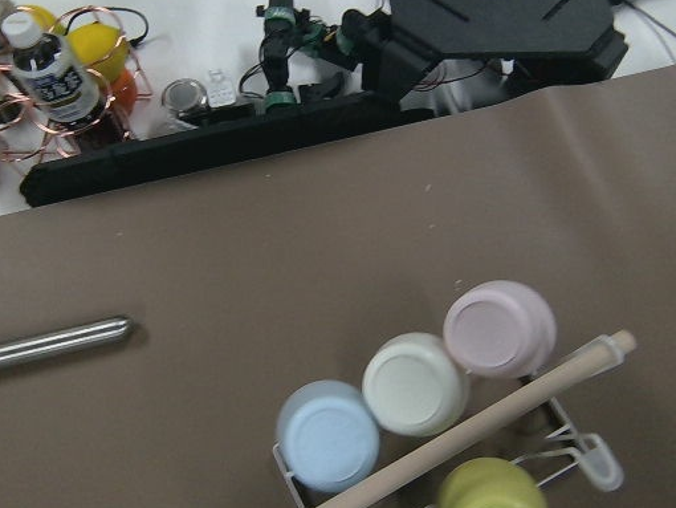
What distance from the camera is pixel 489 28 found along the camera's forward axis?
1.623 feet

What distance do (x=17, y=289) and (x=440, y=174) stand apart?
37.6 cm

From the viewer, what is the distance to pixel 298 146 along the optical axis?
1.789 ft

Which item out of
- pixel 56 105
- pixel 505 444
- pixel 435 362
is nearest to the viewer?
pixel 435 362

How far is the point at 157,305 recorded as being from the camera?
0.520 m

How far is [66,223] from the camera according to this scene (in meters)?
0.540

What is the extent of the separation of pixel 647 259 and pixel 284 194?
304mm

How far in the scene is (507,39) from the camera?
489 millimetres

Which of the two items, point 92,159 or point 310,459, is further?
point 92,159

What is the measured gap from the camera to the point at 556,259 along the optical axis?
0.504m

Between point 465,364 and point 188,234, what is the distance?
0.283 metres

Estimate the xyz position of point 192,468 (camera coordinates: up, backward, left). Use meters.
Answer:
(-0.171, -0.493, 0.115)

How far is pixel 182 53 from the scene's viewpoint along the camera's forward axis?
24.91 inches

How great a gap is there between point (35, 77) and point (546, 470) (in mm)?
507

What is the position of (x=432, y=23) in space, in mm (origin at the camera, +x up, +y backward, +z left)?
(188, -499, -77)

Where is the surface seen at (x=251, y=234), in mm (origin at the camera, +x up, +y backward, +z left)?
(17, -527, 74)

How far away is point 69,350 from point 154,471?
0.122 metres

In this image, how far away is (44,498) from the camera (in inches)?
19.54

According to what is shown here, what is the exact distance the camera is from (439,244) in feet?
1.684

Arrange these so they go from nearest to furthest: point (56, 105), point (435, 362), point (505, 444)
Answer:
point (435, 362)
point (505, 444)
point (56, 105)

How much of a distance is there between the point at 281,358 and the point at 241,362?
3.3 cm

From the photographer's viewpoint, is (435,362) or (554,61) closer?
(435,362)

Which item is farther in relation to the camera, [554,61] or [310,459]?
[554,61]
